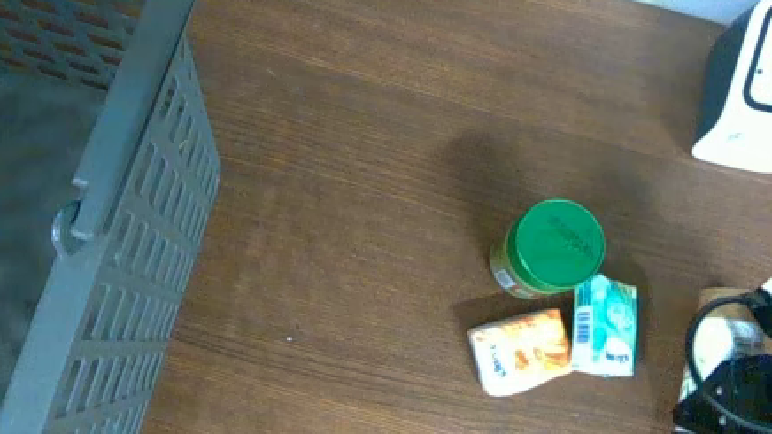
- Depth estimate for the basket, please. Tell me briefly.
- The depth is 18 in.
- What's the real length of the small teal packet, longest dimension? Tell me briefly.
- 3 in end to end.
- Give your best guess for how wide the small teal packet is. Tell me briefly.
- Roughly 2 in.
